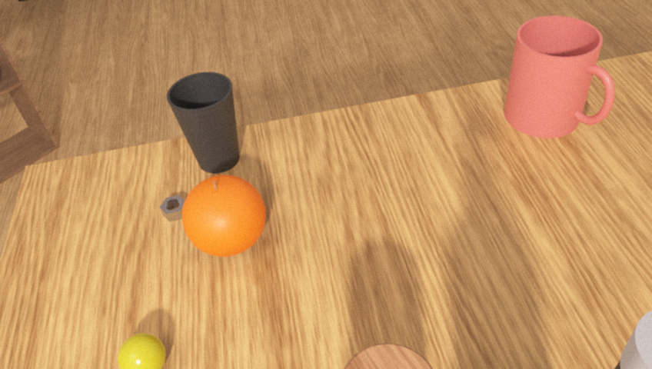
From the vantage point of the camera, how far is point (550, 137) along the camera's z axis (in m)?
0.69

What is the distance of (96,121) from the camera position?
2.24 m

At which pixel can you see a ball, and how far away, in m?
(141, 353), 0.489 m

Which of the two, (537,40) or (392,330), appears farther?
(537,40)

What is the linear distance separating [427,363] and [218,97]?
433 mm

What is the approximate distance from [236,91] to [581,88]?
70.66 inches

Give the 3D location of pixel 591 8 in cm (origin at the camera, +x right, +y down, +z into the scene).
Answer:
(115.8, -76.9, 252.7)

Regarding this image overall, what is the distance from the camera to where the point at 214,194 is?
560mm

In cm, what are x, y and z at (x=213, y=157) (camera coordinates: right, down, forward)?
(-13.1, -3.2, 67.4)

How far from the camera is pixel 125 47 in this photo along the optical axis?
2618 millimetres

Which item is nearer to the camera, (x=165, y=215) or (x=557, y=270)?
(x=557, y=270)

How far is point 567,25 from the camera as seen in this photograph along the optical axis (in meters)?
0.68

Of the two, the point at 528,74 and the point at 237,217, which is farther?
the point at 528,74

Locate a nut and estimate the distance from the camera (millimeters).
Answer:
[171, 204], 657 millimeters

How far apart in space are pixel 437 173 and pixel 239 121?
1581 millimetres

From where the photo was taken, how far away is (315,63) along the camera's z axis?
239.8 centimetres

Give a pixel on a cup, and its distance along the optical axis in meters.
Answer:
(209, 122), 0.633 meters

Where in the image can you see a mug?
(555,80)

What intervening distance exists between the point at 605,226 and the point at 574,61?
0.18 metres

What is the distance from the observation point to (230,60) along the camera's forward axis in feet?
8.10

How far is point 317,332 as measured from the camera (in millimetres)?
532
